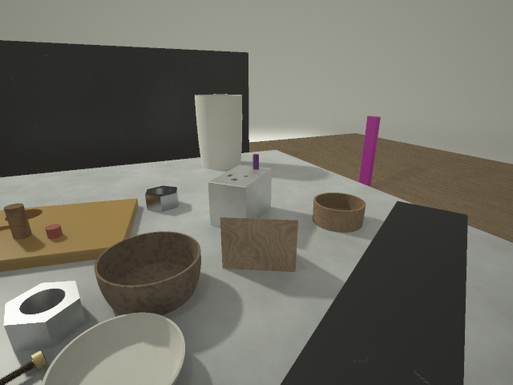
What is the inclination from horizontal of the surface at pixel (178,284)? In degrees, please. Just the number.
87
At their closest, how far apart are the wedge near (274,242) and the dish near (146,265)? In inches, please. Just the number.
0.8
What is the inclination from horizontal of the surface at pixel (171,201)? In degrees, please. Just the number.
90
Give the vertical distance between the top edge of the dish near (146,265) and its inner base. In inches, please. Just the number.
1.1
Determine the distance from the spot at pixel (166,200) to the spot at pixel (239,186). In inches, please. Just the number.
4.6
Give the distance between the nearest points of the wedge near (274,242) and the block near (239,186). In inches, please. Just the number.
1.4
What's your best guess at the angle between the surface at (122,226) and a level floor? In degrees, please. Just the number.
0
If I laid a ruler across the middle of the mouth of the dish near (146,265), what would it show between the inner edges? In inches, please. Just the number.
2.8
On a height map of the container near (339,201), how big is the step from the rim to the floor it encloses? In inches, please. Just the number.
0.7
